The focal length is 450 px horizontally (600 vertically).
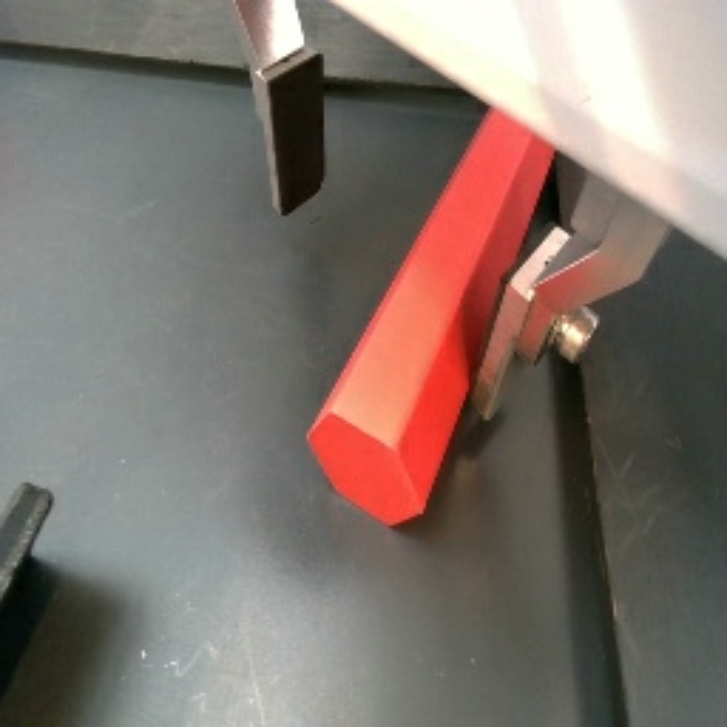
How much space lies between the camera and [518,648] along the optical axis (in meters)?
0.105

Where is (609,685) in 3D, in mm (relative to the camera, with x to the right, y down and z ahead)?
(58, 55, 100)

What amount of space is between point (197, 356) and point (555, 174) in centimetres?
16.1

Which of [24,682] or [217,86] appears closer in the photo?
[24,682]

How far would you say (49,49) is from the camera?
266 mm

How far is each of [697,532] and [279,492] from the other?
0.327 feet

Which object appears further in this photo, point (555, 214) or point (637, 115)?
point (555, 214)

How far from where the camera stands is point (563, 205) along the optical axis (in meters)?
0.172

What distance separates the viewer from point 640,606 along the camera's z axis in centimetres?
9.5

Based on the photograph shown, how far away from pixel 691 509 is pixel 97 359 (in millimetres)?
173

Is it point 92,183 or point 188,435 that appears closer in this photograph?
point 188,435

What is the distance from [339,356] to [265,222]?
6.5cm

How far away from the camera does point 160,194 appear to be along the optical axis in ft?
0.654

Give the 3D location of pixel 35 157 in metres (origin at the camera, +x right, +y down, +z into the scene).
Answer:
(-0.157, -0.077, 0.216)

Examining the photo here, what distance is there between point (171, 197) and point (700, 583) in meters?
0.207

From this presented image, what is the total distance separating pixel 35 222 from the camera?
7.49 inches

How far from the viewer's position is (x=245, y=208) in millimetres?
193

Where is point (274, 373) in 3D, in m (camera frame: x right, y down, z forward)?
(-0.027, 0.002, 0.148)

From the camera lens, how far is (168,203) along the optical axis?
7.71 inches

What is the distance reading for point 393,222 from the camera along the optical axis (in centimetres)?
18.6

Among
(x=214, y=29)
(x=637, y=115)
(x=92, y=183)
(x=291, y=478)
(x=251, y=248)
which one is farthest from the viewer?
(x=214, y=29)

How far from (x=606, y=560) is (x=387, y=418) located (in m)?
0.058

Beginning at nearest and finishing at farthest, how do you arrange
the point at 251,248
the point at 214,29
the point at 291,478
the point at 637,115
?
the point at 637,115 → the point at 291,478 → the point at 251,248 → the point at 214,29
